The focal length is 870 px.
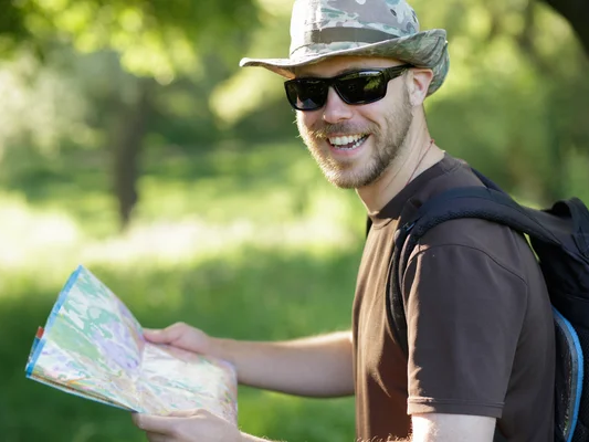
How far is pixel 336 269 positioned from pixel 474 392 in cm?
897

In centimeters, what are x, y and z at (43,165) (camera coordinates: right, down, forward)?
(-965, -215, 3351)

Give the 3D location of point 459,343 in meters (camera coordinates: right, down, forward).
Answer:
(0.32, 0.24, 1.71)

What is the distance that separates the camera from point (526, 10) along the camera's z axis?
47.5 ft

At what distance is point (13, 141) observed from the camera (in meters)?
18.3

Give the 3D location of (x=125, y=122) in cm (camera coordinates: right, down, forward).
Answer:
(-395, -231, 2035)

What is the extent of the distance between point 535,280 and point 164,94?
2095 centimetres

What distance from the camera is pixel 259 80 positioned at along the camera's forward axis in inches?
591

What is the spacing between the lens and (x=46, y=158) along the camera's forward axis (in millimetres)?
30756

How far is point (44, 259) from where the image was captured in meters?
13.8

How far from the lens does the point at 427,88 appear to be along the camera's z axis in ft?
7.45

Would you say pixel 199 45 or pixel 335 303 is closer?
pixel 199 45

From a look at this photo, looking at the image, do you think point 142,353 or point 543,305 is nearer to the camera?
point 543,305

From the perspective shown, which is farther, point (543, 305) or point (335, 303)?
point (335, 303)

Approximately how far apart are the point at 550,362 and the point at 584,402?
0.40 feet

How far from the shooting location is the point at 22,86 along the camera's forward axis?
1367cm

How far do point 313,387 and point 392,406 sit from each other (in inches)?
25.6

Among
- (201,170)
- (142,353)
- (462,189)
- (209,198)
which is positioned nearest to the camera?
(462,189)

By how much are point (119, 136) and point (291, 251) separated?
9660 millimetres

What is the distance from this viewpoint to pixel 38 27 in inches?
252

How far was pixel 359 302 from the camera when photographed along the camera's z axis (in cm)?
221

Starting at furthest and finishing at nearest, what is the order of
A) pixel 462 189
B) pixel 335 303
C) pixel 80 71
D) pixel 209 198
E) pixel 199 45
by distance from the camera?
1. pixel 209 198
2. pixel 80 71
3. pixel 335 303
4. pixel 199 45
5. pixel 462 189

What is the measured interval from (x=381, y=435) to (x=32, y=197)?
107ft
